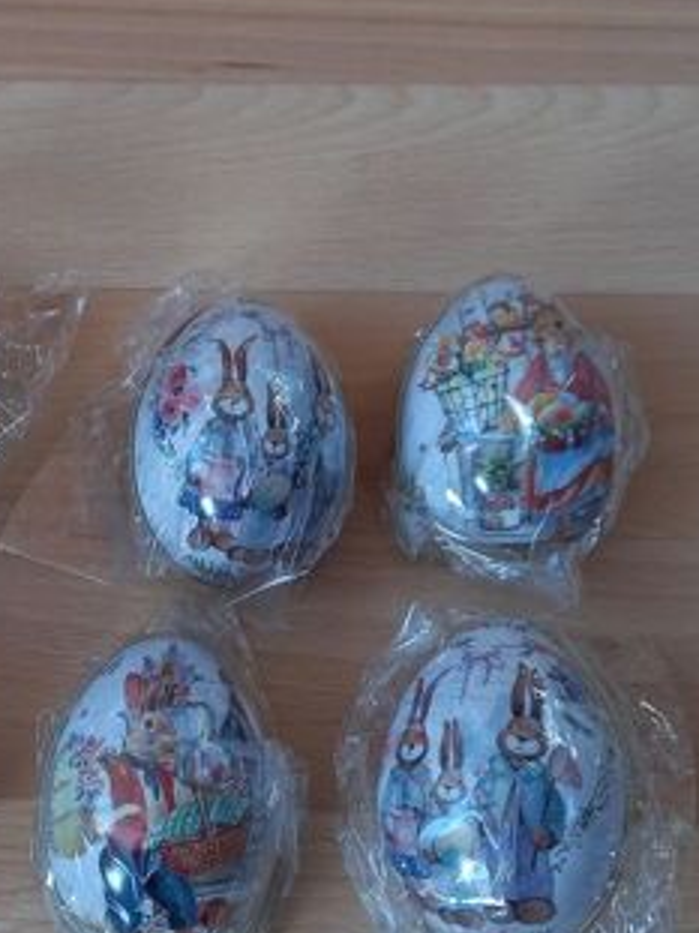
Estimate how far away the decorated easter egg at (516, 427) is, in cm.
30.3
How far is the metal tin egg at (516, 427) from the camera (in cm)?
30.3
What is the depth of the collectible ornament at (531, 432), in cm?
30.0
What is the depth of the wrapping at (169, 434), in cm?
30.3
